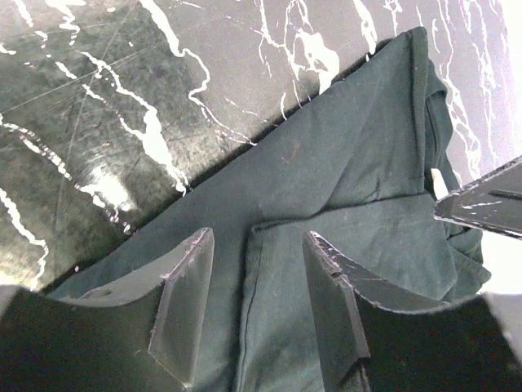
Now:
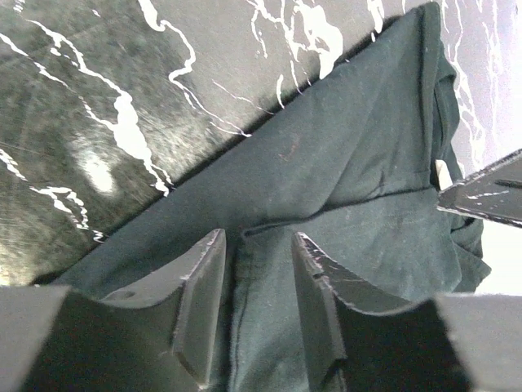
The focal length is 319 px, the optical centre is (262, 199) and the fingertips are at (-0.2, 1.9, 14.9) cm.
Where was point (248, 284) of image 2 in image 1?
[257, 275]
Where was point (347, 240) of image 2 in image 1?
[345, 239]
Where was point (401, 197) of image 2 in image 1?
[397, 201]
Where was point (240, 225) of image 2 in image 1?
[247, 220]
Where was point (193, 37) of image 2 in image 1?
[208, 62]
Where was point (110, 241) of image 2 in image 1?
[137, 233]
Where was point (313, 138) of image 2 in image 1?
[313, 145]
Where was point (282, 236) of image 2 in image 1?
[287, 233]
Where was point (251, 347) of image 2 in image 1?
[258, 332]
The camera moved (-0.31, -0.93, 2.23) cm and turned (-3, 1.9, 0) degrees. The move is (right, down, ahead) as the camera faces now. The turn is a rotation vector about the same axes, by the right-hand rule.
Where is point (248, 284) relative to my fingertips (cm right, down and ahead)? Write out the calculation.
Same point in image 1: (257, 275)
Lens distortion: small
With the camera's turn undone = (257, 275) rotated by (3, -1.9, 0) degrees = (247, 258)
Shift in y = 258 − 284 = -26 px
Pixels from centre = 258 − 199 = 59 px
Depth = (focal length × move down − pixels from centre × move ahead) ÷ shift = (319 × (-0.93) − 59 × 2.23) ÷ (-26) = (-296.67 − 131.57) ÷ (-26) = -428.24 ÷ (-26) = 16.5 cm
Right of the camera = (x − centre x) × depth ÷ focal length = (248 − 262) × 16.5 ÷ 319 = -0.7 cm
Down from the camera = (y − centre y) × depth ÷ focal length = (284 − 199) × 16.5 ÷ 319 = 4.4 cm
From the fingertips = (right, down, depth) − fingertips = (-0.7, 4.4, 16.5) − (-0.2, 1.9, 14.9) = (-0.5, 2.5, 1.6) cm
Between the fingers? no
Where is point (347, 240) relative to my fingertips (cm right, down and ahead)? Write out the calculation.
Same point in image 1: (345, 239)
Lens distortion: small
With the camera's turn undone = (345, 239) rotated by (3, -1.9, 0) degrees = (333, 222)
Shift in y = 222 − 240 = -18 px
Pixels from centre = 222 − 199 = 23 px
Depth = (focal length × move down − pixels from centre × move ahead) ÷ shift = (319 × (-0.93) − 23 × 2.23) ÷ (-18) = (-296.67 − 51.29) ÷ (-18) = -347.96 ÷ (-18) = 19.3 cm
Right of the camera = (x − centre x) × depth ÷ focal length = (347 − 262) × 19.3 ÷ 319 = 5.1 cm
Down from the camera = (y − centre y) × depth ÷ focal length = (240 − 199) × 19.3 ÷ 319 = 2.5 cm
From the fingertips = (right, down, depth) − fingertips = (5.1, 2.5, 19.3) − (-0.2, 1.9, 14.9) = (5.3, 0.6, 4.4) cm
Between the fingers? no
